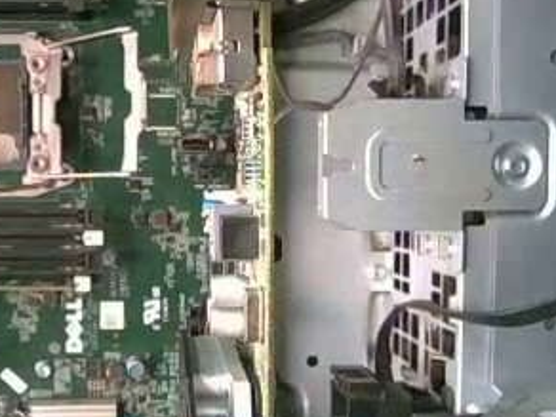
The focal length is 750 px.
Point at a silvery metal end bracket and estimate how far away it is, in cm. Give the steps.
Location: (406, 164)
Edge pixels: (320, 165), (545, 165)
Apparent size = 545 - 320 = 225 px
Actual size ~ 8.5 cm
Distance from the camera = focal length * actual size / apparent size = 750 * 8.5 / 225 = 28.3 cm
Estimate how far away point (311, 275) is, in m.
0.38
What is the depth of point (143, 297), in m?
0.36
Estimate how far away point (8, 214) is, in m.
0.35
